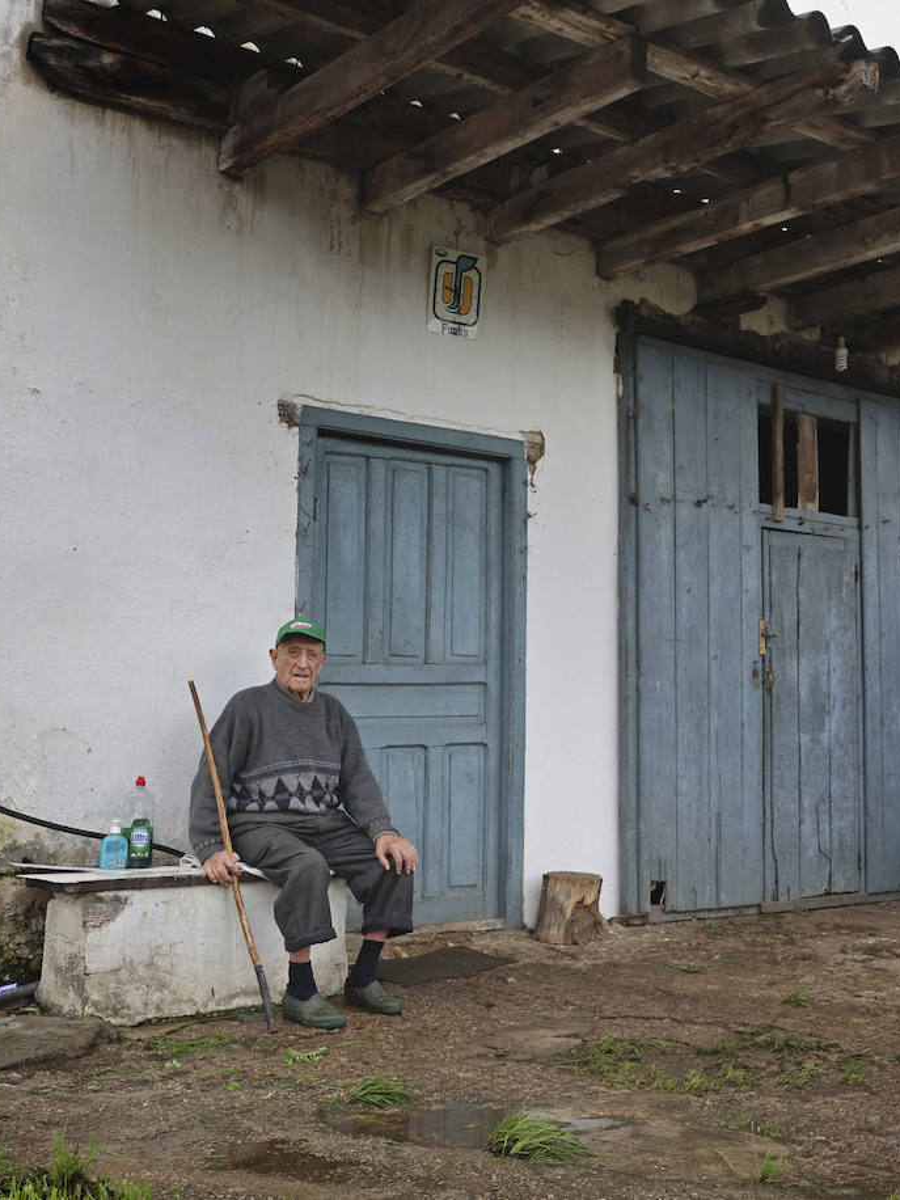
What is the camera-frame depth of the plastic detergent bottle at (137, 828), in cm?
493.8
